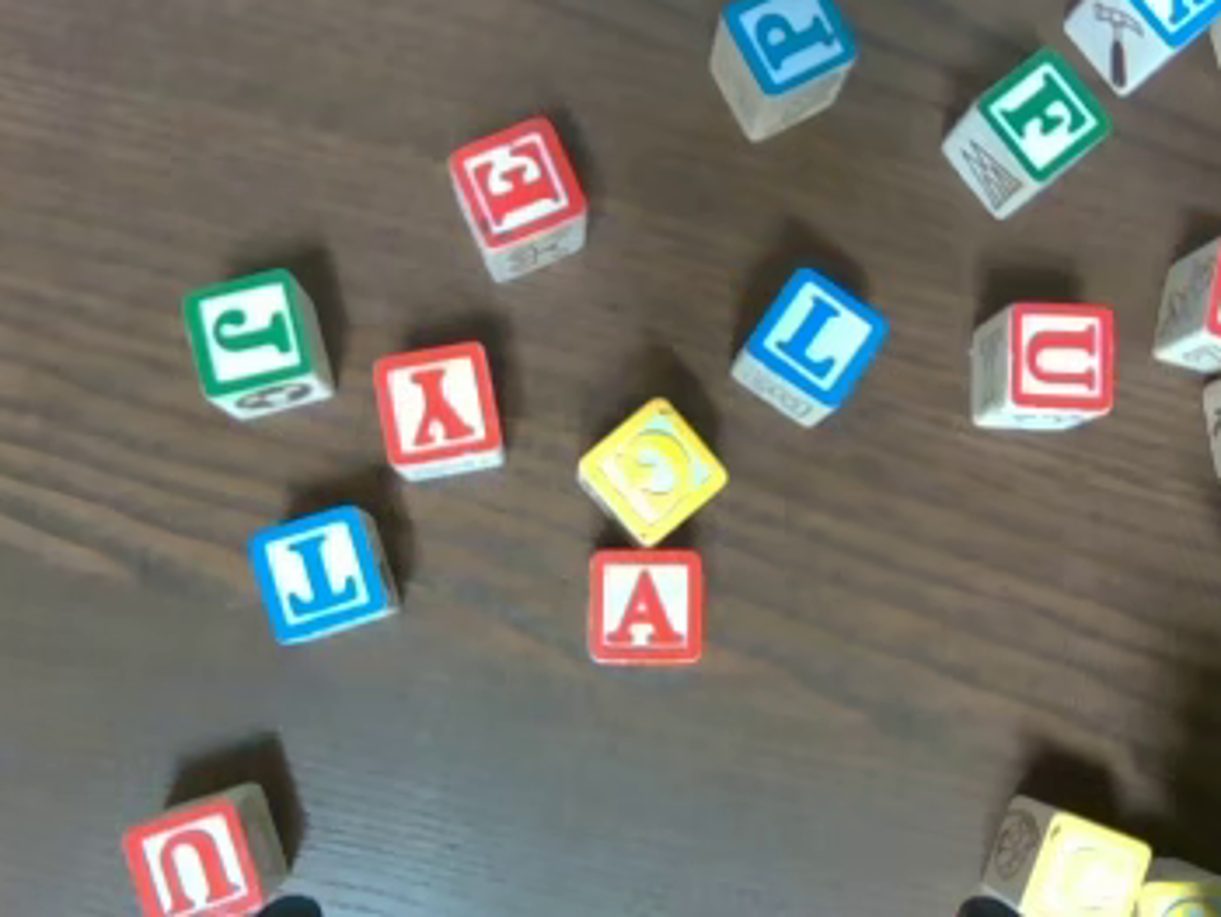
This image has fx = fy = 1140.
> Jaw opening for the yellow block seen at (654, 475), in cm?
3.1 centimeters
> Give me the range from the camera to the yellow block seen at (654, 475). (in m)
0.306 meters
